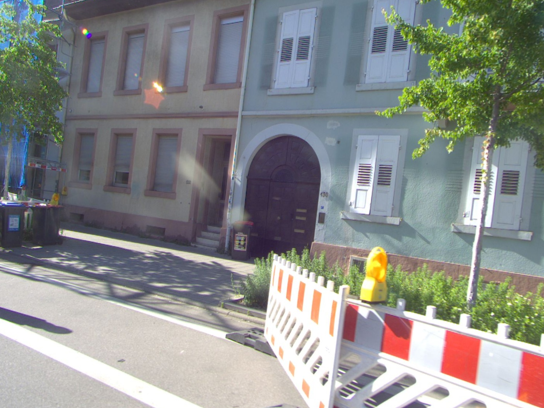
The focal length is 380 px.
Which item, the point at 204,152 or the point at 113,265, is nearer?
the point at 113,265

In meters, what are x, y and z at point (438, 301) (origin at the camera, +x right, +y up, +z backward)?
(2.36, -1.32, -5.29)

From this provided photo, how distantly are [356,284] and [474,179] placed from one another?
15.1 feet

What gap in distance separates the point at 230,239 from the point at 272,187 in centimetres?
201

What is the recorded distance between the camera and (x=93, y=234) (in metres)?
13.3

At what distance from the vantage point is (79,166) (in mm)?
16076

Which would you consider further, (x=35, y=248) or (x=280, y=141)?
(x=280, y=141)

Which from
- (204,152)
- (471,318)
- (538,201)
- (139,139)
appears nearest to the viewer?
(471,318)

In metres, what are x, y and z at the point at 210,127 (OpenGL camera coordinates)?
(-2.01, 2.38, -12.60)

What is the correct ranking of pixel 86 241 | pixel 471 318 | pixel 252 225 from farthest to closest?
pixel 86 241 > pixel 252 225 > pixel 471 318

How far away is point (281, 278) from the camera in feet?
13.8

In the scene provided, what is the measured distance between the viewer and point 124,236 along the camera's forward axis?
13733 mm

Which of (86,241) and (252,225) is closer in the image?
(252,225)

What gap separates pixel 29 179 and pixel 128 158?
6.25m

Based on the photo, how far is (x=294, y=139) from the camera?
11279mm

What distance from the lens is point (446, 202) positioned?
8932 millimetres

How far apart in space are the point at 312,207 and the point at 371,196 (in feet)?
5.78

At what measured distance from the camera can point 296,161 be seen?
36.7 feet

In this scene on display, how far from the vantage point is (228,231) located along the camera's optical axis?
11727mm

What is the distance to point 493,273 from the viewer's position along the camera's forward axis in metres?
8.29

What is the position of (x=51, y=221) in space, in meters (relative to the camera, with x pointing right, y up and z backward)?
(-5.77, -0.45, -10.13)

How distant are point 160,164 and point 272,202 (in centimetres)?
485

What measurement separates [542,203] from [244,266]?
6.97 meters
